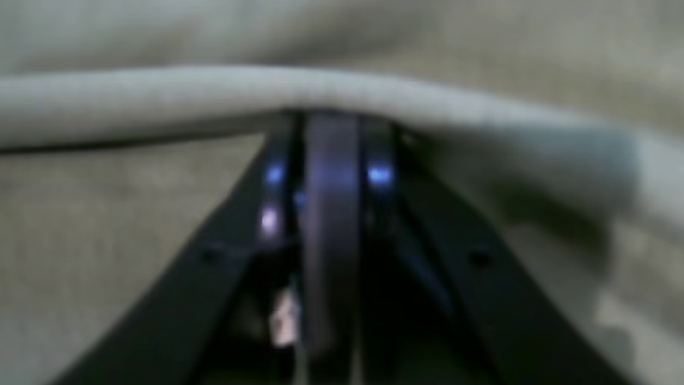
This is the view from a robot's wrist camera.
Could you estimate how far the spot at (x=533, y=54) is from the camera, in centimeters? I'd say 10.9 centimeters.
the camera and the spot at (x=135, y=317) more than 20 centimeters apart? no
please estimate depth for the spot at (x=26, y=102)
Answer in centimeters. Around 12.0 centimeters.
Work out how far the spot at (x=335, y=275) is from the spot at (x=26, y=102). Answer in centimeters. The distance is about 6.9 centimeters.
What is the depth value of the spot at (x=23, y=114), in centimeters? It's 12.0 centimeters away.
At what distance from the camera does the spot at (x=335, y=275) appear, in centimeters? Depth: 9.3 centimeters.
